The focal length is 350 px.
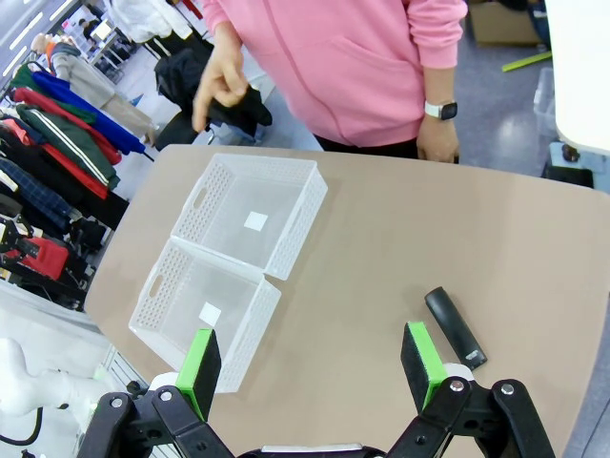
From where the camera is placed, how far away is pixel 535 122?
140.9cm

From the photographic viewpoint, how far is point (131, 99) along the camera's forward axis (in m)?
3.868

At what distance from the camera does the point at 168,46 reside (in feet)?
6.953

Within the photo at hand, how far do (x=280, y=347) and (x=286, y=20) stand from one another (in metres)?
0.541

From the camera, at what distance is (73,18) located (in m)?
3.557

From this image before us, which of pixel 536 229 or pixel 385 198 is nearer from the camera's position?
pixel 536 229

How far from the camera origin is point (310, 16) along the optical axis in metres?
0.476

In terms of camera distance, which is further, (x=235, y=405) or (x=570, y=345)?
(x=235, y=405)

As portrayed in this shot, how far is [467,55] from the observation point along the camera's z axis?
180.6cm

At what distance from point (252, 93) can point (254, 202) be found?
168.3 centimetres

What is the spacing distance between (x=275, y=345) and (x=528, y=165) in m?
1.438

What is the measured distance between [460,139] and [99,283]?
1.688m

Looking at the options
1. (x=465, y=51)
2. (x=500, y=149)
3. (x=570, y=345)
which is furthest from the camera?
(x=465, y=51)

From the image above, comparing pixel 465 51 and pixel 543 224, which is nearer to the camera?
pixel 543 224

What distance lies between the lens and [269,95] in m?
2.565

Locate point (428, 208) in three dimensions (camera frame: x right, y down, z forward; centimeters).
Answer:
(19.6, -4.3, 52.9)

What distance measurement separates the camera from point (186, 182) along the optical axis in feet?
2.934

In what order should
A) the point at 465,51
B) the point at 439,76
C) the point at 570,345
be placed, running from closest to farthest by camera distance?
the point at 570,345 < the point at 439,76 < the point at 465,51

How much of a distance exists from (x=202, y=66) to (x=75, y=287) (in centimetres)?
209.6

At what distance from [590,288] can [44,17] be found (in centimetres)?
607.2

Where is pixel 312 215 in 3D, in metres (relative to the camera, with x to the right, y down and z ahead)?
(0.012, -0.036, 0.617)

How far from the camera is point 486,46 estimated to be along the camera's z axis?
1.765 meters

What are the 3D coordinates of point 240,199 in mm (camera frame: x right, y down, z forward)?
(-143, -78, 749)
